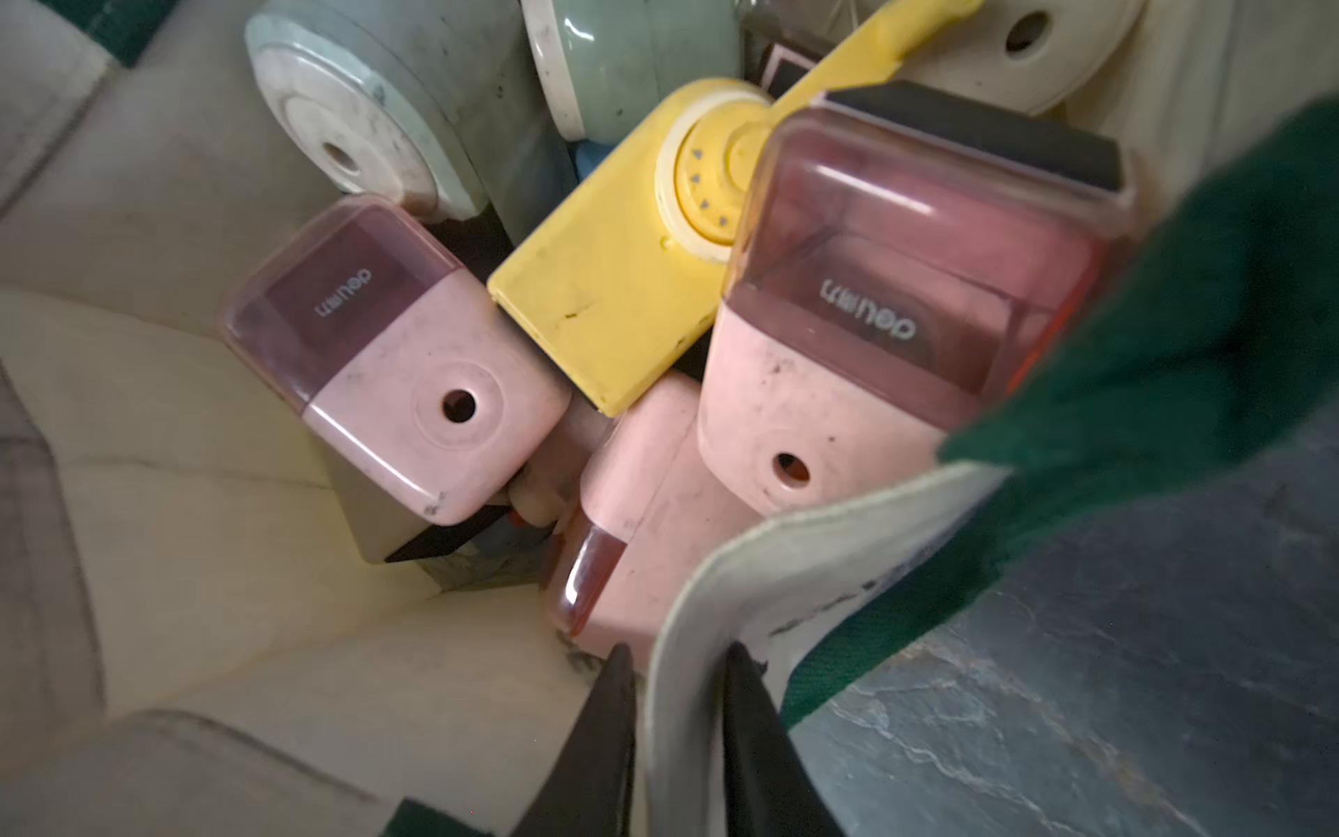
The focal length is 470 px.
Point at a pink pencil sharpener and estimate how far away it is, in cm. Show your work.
Position in the image: (374, 333)
Opposite edges: (287, 246), (513, 474)
Span in pixels = √((513 - 287)² + (474 - 246)²) = 321 px
Physical span ≈ 7.8 cm
Depth = focal length · physical span / span in pixels = 470 · 7.8 / 321 = 11.4 cm
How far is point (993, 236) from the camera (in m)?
0.066
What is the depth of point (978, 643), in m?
0.192
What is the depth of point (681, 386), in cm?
12.2
